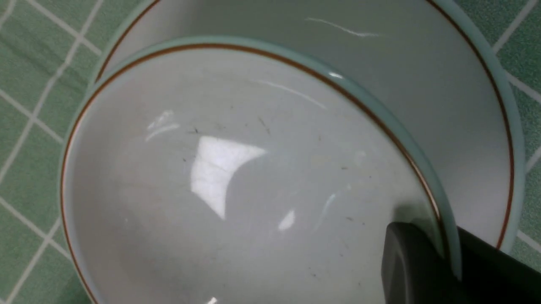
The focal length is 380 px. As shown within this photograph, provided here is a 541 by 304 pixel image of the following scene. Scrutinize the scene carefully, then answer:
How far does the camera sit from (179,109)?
4.16 inches

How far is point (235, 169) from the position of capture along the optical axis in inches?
4.44

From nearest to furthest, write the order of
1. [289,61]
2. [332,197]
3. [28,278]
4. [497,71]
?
[289,61], [332,197], [497,71], [28,278]

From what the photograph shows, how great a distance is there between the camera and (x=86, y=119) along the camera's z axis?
10.6cm

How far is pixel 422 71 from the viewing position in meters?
0.15

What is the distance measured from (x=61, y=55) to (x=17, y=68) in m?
0.03

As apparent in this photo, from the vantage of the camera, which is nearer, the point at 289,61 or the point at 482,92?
the point at 289,61

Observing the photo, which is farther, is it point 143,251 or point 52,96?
point 52,96

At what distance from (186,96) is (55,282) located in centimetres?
15.1

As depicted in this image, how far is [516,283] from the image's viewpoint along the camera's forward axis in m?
0.09

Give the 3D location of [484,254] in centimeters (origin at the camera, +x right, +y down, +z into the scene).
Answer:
(5.1, 2.4, 9.3)

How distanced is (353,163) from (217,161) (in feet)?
0.13

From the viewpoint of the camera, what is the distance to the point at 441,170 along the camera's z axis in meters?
0.15

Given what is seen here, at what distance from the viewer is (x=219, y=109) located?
103 mm

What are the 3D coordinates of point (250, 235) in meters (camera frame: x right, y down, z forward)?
(-0.007, 0.025, 0.119)

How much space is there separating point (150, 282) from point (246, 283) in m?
0.03

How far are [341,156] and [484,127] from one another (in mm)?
82

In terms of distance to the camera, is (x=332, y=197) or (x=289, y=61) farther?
(x=332, y=197)

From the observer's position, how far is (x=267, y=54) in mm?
87

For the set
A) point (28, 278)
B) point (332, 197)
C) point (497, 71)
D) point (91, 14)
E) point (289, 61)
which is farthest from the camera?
point (28, 278)

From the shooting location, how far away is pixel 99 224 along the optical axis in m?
0.12

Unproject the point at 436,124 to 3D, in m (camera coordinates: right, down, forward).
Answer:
(0.066, -0.013, 0.154)
